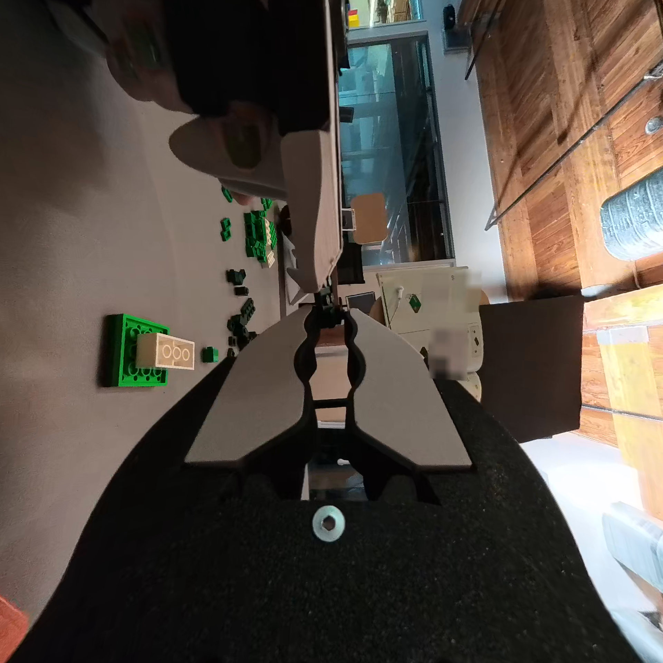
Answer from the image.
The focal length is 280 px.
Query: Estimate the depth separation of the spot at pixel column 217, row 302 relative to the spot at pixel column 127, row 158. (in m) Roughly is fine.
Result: The spot at pixel column 217, row 302 sits 0.1 m further back.
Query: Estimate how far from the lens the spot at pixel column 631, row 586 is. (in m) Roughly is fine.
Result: 2.3 m from the camera.
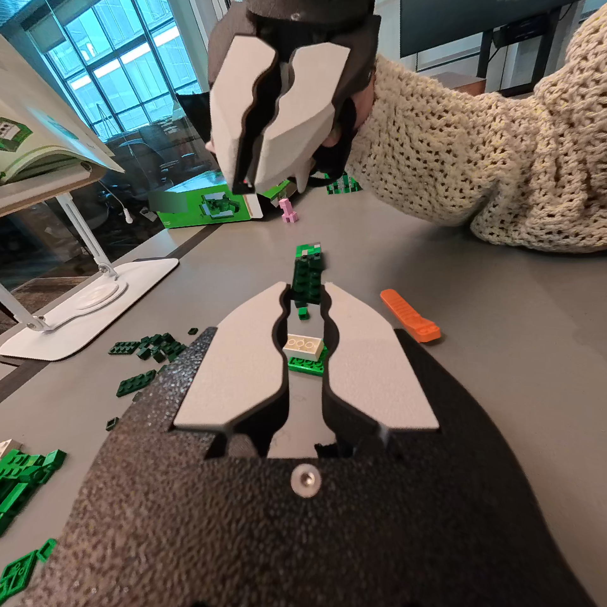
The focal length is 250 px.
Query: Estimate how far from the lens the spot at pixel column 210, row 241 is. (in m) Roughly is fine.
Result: 0.5 m from the camera.
